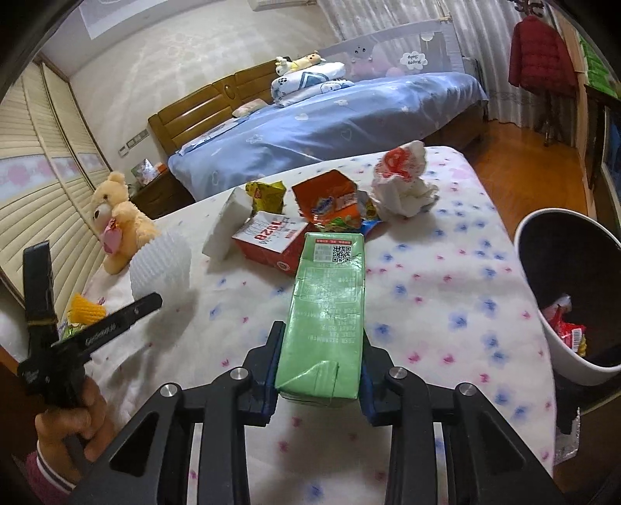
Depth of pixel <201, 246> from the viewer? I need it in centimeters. 32.7 centimeters.
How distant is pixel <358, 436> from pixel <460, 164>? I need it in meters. 0.316 meters.
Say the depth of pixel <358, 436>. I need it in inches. 4.2 inches.
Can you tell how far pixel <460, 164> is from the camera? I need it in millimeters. 250 millimeters.
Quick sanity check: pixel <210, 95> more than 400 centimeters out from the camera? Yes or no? No.
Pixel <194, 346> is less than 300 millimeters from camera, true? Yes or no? Yes.
